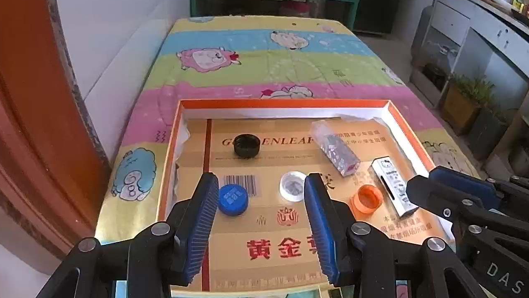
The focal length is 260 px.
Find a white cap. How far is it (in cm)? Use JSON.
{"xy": [293, 186], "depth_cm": 24.7}
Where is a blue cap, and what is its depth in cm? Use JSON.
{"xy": [233, 199], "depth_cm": 22.5}
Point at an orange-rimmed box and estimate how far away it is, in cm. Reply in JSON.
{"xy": [285, 103], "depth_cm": 33.4}
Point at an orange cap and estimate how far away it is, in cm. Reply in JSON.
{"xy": [368, 198], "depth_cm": 24.9}
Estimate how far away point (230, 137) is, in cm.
31.2
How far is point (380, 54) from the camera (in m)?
1.910
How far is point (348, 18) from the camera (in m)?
1.225
